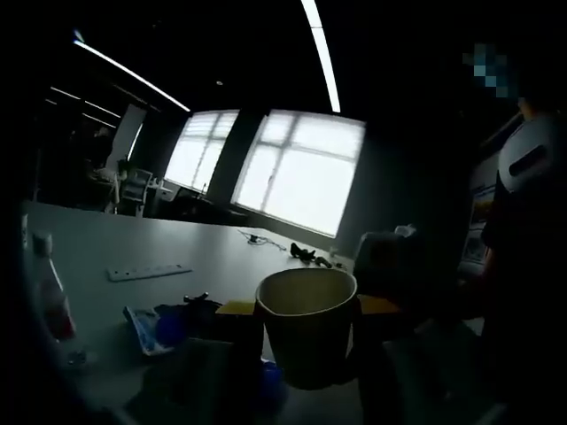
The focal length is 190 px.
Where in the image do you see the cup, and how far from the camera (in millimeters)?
(306, 323), 90 millimeters

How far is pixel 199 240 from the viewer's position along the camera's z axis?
0.833 m

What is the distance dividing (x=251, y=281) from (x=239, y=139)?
300.2cm

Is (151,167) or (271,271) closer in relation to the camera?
(271,271)

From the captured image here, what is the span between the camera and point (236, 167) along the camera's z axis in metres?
2.916

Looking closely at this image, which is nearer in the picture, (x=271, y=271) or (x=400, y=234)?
(x=400, y=234)

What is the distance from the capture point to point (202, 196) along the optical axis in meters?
3.050

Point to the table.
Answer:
[133, 239]

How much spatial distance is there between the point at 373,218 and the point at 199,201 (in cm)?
255.3

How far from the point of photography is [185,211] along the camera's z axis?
2.316 metres

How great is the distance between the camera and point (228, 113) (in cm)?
320.8

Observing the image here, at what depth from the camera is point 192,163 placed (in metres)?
3.259

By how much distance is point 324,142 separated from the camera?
8.616 feet

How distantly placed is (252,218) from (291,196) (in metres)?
0.669

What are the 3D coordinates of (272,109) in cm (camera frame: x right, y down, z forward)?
(-53.1, -193.7, 291.9)

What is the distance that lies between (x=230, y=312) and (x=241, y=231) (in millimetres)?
1477

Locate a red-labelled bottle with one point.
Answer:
[49,301]

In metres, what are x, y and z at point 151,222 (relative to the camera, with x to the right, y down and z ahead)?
(-0.783, 0.024, 0.738)

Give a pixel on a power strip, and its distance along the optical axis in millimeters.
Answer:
[149,272], 363 millimeters

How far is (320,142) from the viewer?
8.674 feet

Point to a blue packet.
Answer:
[151, 329]

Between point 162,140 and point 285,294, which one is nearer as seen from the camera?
point 285,294
